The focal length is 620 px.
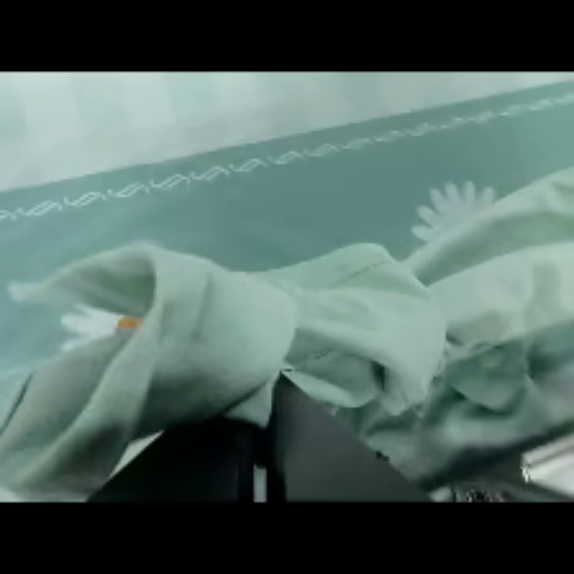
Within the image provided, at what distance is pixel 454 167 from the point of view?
0.58 metres

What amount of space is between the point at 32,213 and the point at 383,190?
0.987ft

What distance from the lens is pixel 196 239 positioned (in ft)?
1.67

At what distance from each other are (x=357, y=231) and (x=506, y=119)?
20.1cm

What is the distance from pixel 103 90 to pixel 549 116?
43.3 centimetres

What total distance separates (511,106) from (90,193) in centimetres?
41.2

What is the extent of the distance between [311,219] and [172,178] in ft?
0.41

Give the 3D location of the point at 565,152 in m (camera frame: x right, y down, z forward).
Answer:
(0.299, -0.145, 0.618)

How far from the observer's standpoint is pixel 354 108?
22.18 inches

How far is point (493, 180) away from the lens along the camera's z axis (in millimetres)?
592

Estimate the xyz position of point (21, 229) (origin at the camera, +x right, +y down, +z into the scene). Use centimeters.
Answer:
(-18.9, -5.2, 47.3)

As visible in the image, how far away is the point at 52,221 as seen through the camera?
480mm

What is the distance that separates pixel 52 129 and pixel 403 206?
0.31m

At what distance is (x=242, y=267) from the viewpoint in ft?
1.69

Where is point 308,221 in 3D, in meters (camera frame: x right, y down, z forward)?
(0.036, -0.066, 0.537)

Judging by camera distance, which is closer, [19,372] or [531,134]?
[19,372]

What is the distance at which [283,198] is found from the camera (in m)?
0.53

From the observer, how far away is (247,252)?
20.43 inches

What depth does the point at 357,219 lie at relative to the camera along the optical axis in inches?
21.66
